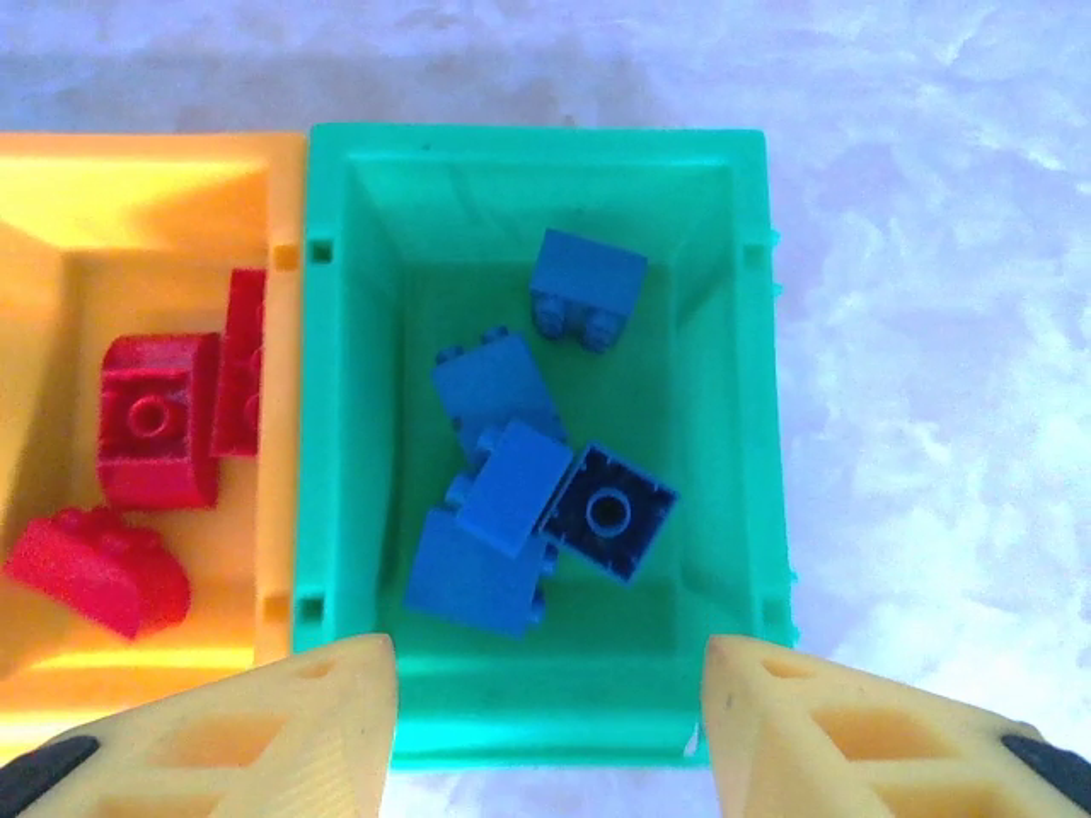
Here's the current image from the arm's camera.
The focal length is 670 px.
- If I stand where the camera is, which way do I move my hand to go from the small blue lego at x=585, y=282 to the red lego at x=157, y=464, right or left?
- left
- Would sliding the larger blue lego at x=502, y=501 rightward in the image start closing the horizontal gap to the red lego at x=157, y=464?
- no
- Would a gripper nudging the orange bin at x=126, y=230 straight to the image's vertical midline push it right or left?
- right
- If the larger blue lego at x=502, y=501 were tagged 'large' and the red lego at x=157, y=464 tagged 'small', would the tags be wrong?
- yes
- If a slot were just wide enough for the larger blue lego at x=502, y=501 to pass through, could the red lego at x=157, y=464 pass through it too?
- no
